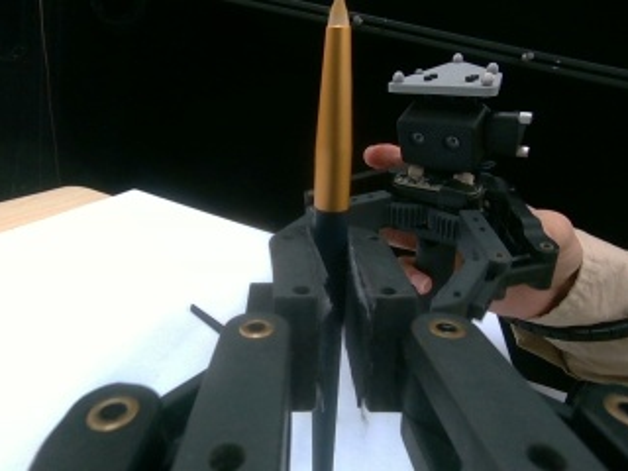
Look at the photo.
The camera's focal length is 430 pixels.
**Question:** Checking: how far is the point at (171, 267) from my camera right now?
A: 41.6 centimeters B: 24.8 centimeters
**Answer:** A

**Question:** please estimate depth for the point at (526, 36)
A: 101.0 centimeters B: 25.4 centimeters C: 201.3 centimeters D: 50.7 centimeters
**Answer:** A

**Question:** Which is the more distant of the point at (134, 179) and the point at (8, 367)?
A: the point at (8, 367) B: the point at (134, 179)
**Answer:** B

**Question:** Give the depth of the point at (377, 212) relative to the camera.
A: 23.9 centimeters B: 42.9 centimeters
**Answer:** A

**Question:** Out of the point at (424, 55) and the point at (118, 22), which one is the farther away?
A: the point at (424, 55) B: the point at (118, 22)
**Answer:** B

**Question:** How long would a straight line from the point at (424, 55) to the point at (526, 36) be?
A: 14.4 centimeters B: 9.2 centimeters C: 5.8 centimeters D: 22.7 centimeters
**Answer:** D

